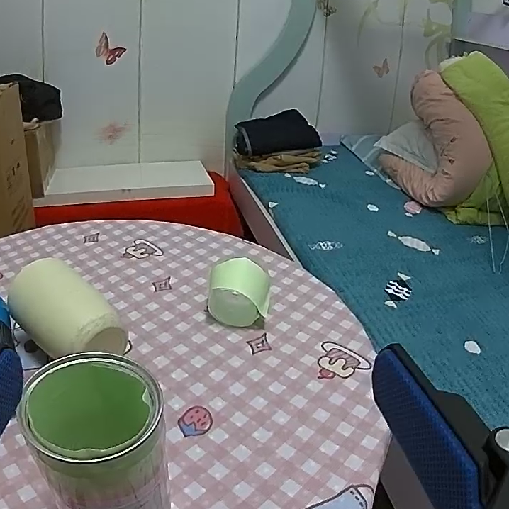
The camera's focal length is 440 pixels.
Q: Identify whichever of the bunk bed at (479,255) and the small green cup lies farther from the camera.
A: bunk bed
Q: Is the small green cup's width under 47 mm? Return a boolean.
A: False
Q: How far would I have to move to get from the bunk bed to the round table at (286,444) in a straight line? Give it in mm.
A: 1105
